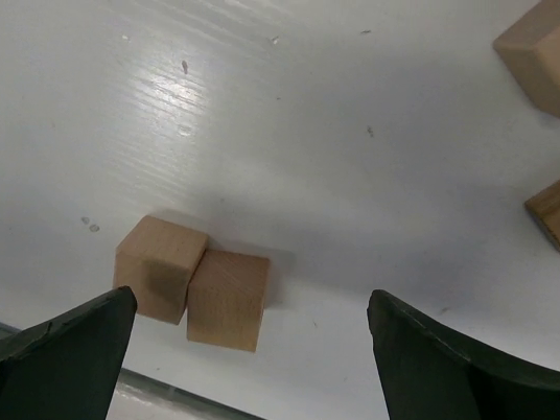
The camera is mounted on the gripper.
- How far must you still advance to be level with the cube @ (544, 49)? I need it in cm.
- roughly 2.9 centimetres
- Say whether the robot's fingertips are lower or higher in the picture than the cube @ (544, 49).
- lower
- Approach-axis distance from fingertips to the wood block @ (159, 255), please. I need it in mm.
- roughly 22 millimetres
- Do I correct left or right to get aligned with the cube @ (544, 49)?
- right
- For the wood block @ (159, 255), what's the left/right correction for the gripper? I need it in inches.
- left 1.5 inches
